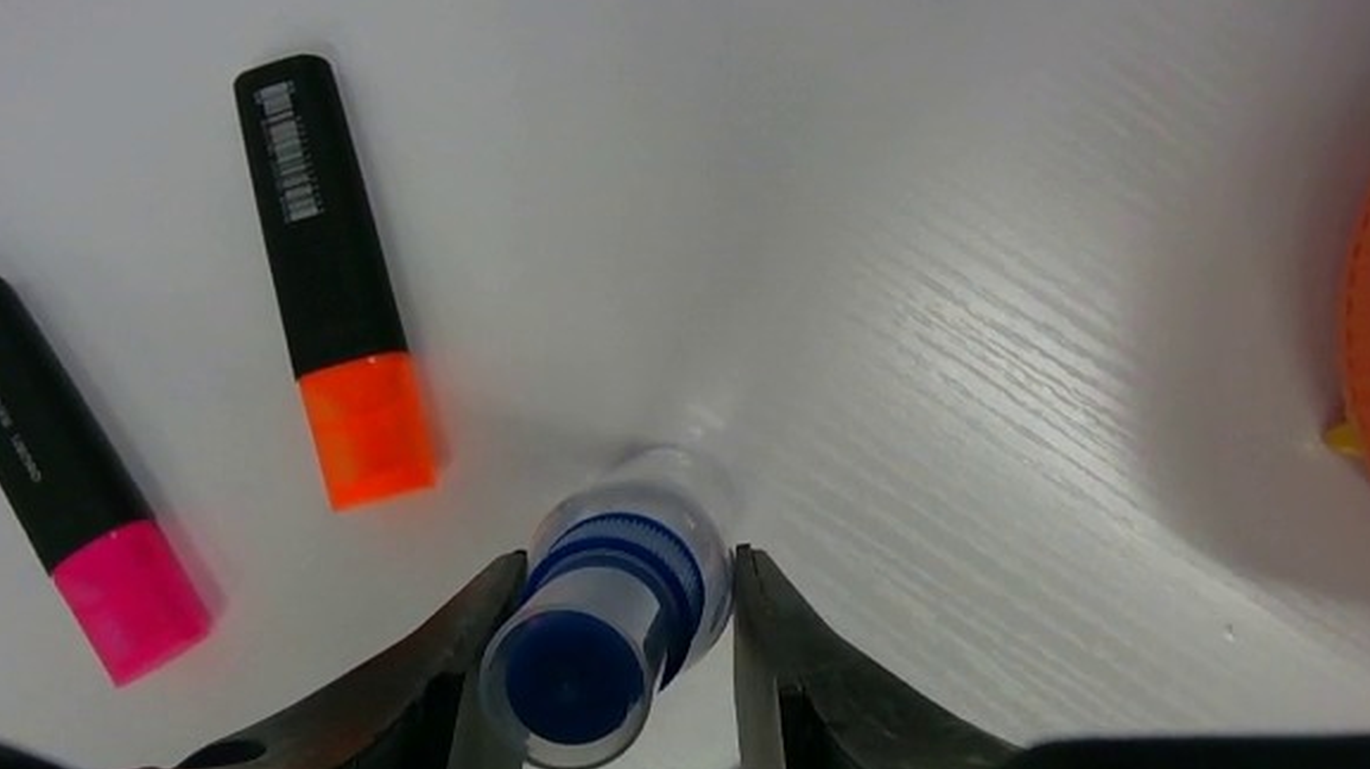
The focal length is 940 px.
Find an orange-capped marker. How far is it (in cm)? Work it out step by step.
Location: (347, 347)
Edge pixels: (272, 65), (387, 496)
Size in the image = √((387 − 272)² + (496 − 65)²) = 446 px
Actual size ≈ 10.3 cm
Distance from the camera = focal length × actual size / size in the image = 940 × 10.3 / 446 = 21.7 cm
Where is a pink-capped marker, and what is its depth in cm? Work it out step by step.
Location: (100, 544)
Edge pixels: (10, 503), (110, 444)
Size in the image = √((110 − 10)² + (503 − 444)²) = 116 px
Actual size ≈ 2.6 cm
Distance from the camera = focal length × actual size / size in the image = 940 × 2.6 / 116 = 21.1 cm
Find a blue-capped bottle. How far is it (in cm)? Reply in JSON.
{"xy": [628, 587], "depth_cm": 11.6}
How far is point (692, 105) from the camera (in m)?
0.219
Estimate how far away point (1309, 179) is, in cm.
20.8
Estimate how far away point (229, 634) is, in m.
0.233
